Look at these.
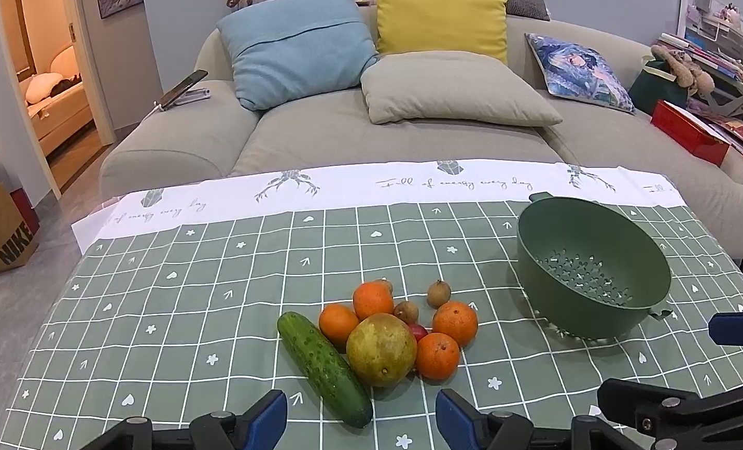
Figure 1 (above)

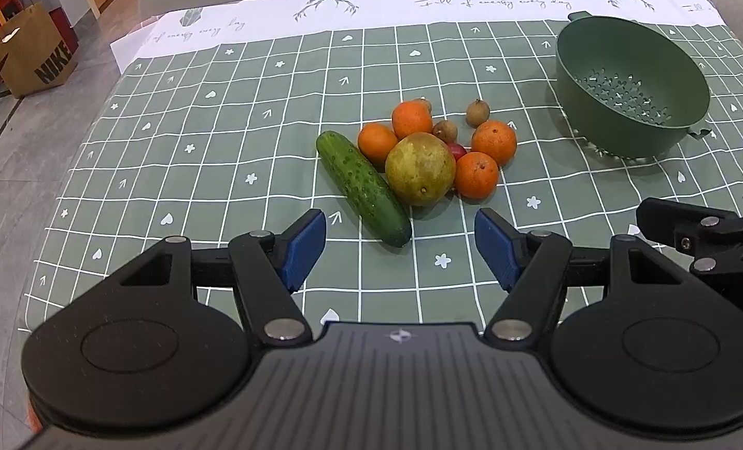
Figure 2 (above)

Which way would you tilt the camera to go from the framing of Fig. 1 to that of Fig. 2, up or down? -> down
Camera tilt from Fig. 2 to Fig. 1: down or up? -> up
